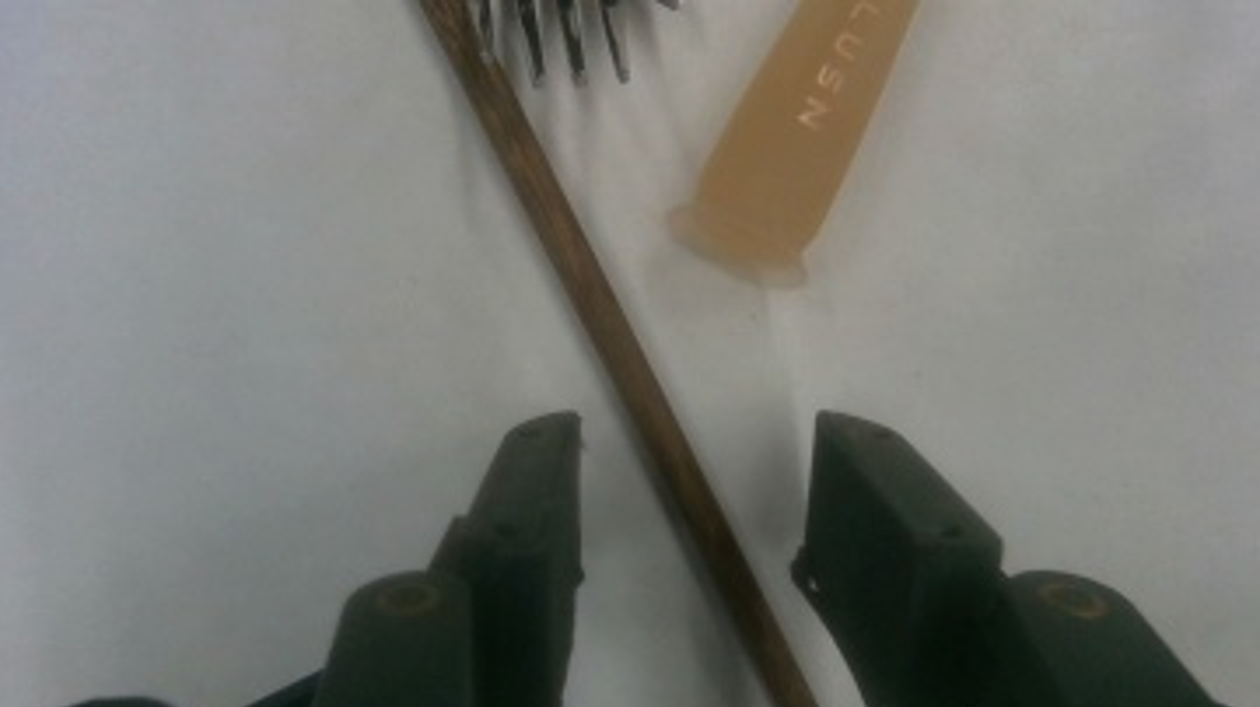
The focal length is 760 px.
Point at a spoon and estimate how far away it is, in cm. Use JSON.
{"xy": [799, 120], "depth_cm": 9.9}
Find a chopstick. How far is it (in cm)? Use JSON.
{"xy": [642, 404], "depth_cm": 11.3}
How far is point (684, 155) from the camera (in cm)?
11.5
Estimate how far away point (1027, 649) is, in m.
0.061
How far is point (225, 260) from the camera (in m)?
0.111
